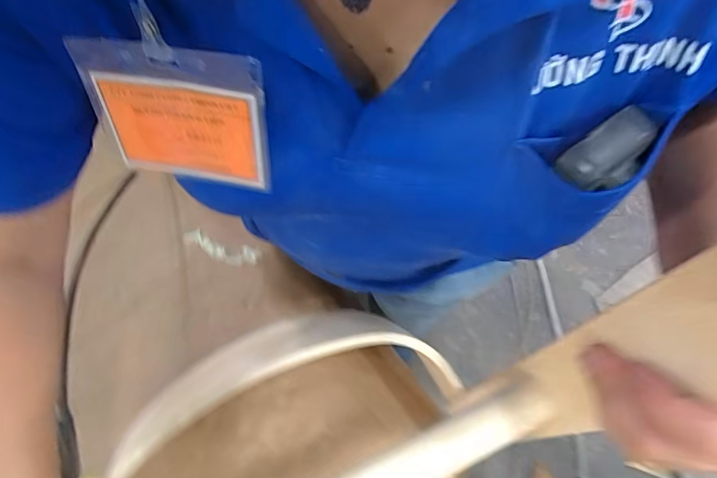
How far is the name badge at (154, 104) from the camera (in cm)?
25.8
